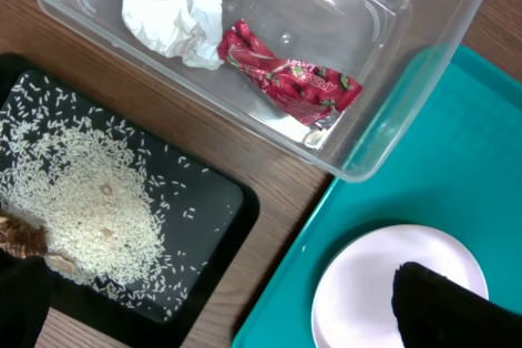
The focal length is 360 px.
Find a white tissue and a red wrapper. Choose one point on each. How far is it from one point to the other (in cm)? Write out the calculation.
White tissue: pixel (172, 4), depth: about 30.5 cm
Red wrapper: pixel (309, 89), depth: about 30.8 cm
Difference in the image plane: about 13.7 cm
Depth difference = 30.8 - 30.5 = 0.3 cm
Straight-line distance = sqrt(difference in the image plane^2 + depth difference^2) = sqrt(13.7^2 + 0.3^2) = 13.7 cm
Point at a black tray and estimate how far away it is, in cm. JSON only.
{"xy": [208, 236], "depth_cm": 36.5}
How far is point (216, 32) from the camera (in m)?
0.311
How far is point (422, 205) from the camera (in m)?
0.376
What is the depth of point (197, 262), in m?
0.367
